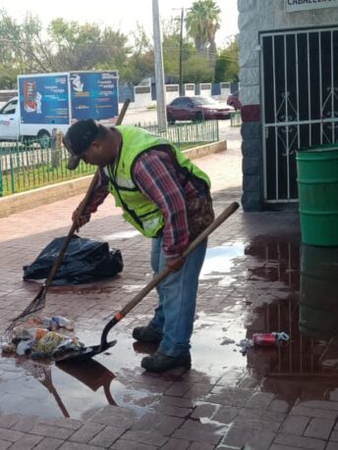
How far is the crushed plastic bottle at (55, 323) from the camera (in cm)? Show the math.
Endpoints: (42, 322), (73, 323)
True size: about 22.4 cm
Apparent size = sqrt((73 - 42)^2 + (323 - 322)^2) = 31 px
Focal length: about 770 px
Distance = focal length * true size / apparent size = 770 * 22.4 / 31 = 556.4 cm
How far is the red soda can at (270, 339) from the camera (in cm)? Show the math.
Endpoints: (251, 339), (289, 338)
True size: about 24.0 cm
Apparent size = sqrt((289 - 251)^2 + (339 - 338)^2) = 38 px
Distance = focal length * true size / apparent size = 770 * 24.0 / 38 = 486.3 cm
